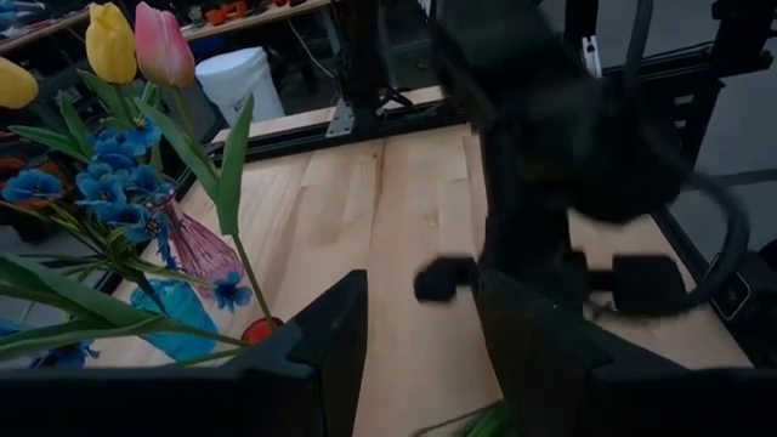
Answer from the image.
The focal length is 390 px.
Question: In this photo, is the teal vase on the right or the left side of the gripper?
Answer: left

Question: Does the broad leaf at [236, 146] need moving right or left to be centred horizontally in the frame?
Answer: right

Question: In comparison to the teal vase, how is the broad leaf placed relative to the camera: closer or farther?
Answer: closer

Question: Determine whether the teal vase is down or up from the broad leaf in the image.
Answer: down

